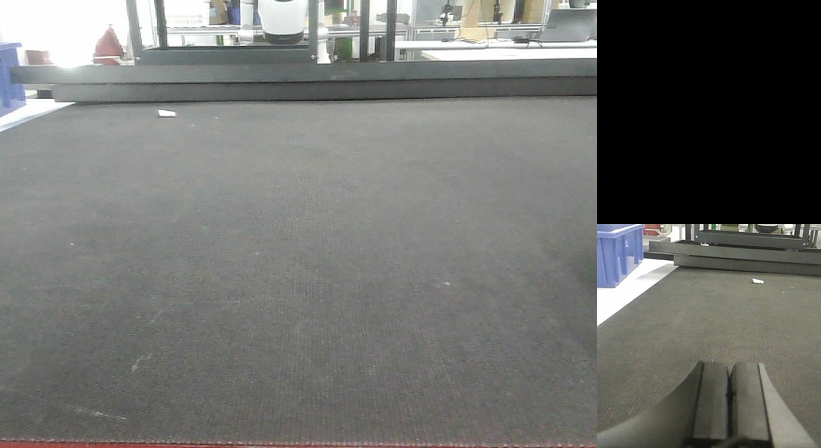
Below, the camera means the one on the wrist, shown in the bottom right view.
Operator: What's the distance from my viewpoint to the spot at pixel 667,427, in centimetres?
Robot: Looks like 7.2 centimetres.
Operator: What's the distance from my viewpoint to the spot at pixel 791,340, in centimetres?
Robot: Looks like 47.2 centimetres.
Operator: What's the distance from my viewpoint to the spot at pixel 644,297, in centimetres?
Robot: Looks like 68.1 centimetres.
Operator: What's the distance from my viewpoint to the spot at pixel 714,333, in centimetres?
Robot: Looks like 49.4 centimetres.
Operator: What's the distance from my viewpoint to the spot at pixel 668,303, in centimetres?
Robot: Looks like 63.7 centimetres.
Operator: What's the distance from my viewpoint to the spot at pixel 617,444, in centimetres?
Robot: Looks like 6.4 centimetres.
